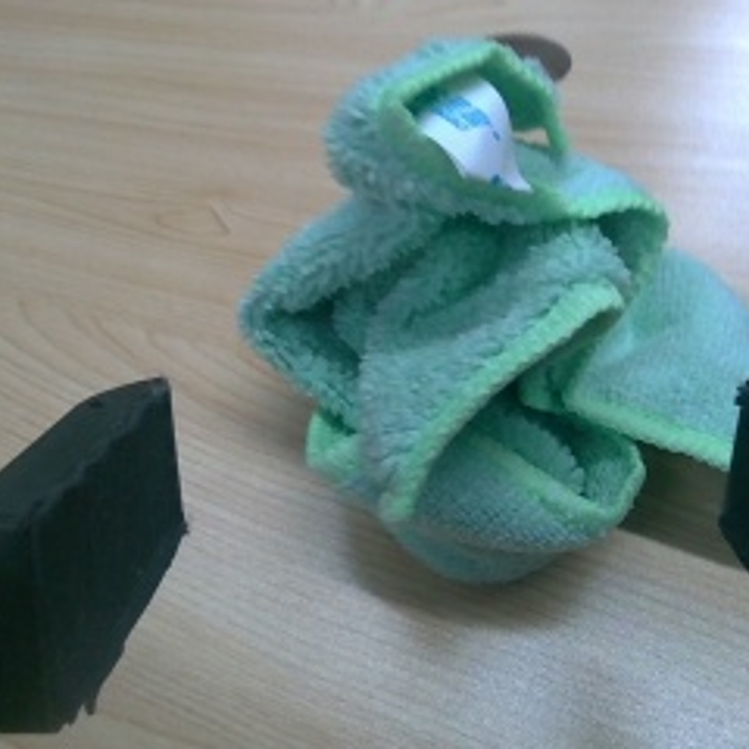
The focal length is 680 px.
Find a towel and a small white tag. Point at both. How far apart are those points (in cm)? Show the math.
Towel: at (482, 316), depth ≈ 12.7 cm
Small white tag: at (463, 120), depth ≈ 11.3 cm
Offset in the image plane ≈ 3.2 cm
Depth offset = 12.7 - 11.3 = 1.4 cm
Distance = sqrt(offset in the image plane^2 + depth offset^2) = sqrt(3.2^2 + 1.4^2) = 3.5 cm
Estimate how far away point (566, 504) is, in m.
0.129
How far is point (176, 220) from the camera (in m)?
0.250
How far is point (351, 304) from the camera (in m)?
0.155
